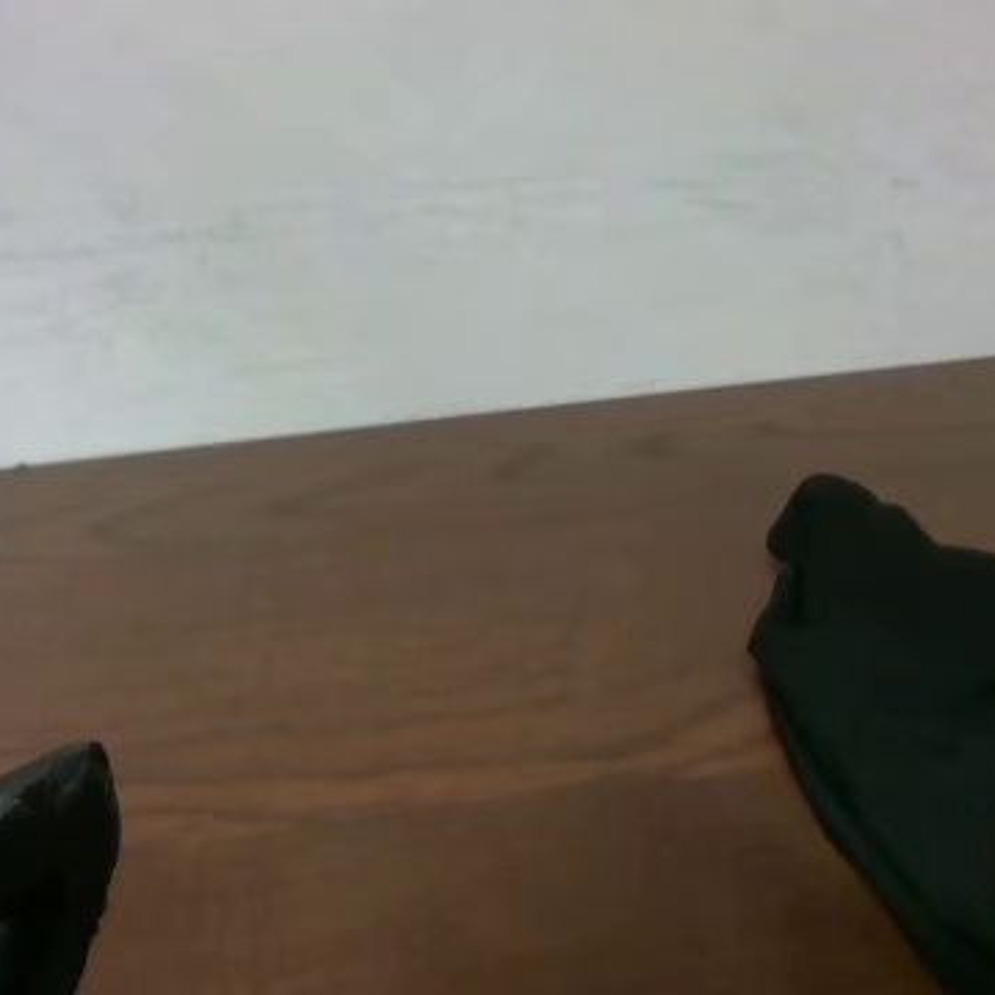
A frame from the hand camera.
sideways move needed to align with the black garment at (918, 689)? (Unit: cm)
=> right 12.3cm
Forward gap along the approach axis between gripper tips and the black garment? (Unit: cm)
=> 18.1cm
